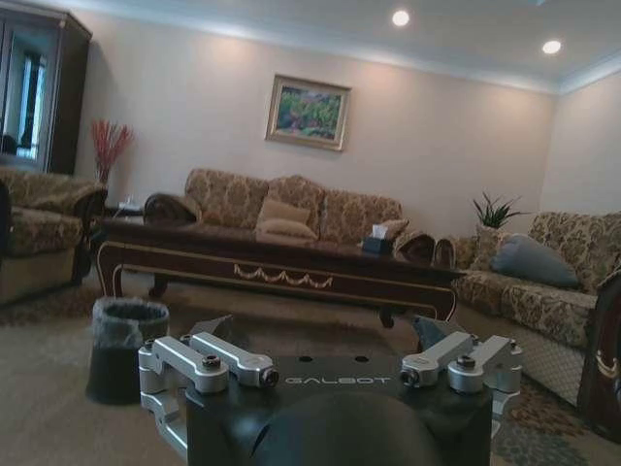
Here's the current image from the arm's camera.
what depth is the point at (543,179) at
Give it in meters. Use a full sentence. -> The distance between the lens and the point at (543,179) is 4.05 m.
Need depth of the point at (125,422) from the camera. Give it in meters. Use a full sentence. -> The camera is separated from the point at (125,422) by 1.07 m.
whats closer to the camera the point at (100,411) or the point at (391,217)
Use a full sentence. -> Between the point at (100,411) and the point at (391,217), the lens is nearest to the point at (100,411).
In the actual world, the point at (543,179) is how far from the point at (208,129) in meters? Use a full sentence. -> The direct distance between the point at (543,179) and the point at (208,129) works out to 3.57 m.
